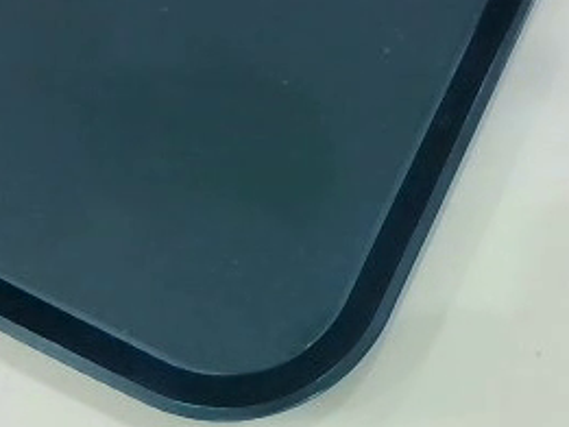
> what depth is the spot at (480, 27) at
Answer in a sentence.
The camera is separated from the spot at (480, 27) by 0.283 meters.
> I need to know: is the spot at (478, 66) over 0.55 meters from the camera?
No.
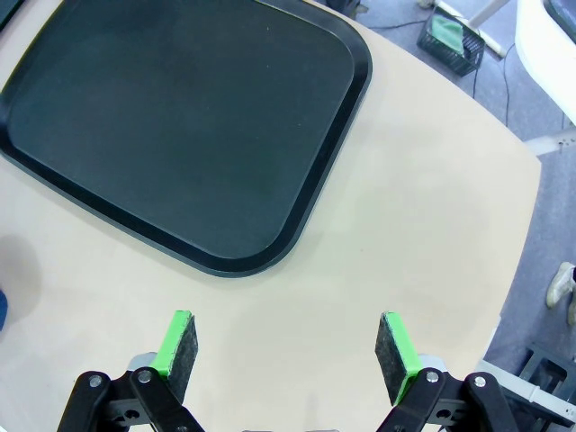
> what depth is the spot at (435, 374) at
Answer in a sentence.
The camera is separated from the spot at (435, 374) by 0.080 meters.
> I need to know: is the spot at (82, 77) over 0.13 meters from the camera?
Yes.
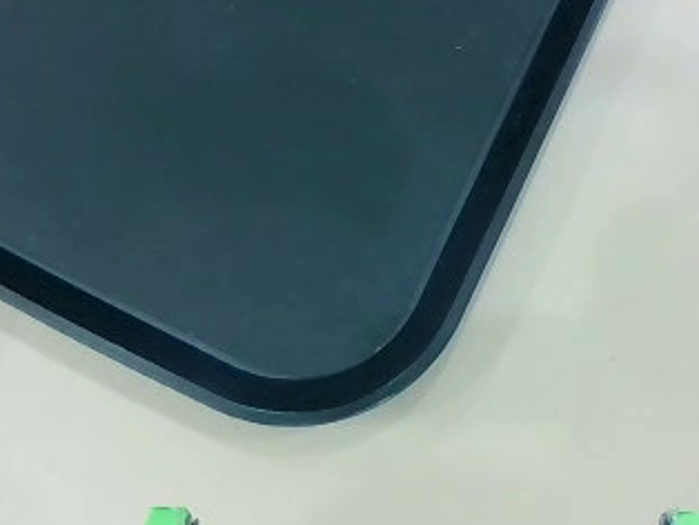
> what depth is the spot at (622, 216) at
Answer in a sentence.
The camera is separated from the spot at (622, 216) by 0.276 meters.
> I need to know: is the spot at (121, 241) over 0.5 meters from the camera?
No.
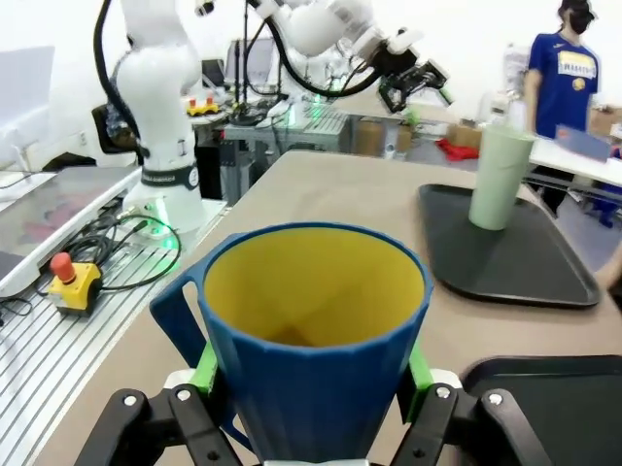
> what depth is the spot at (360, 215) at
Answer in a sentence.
The camera is separated from the spot at (360, 215) by 0.553 meters.
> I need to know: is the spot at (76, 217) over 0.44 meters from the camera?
Yes.
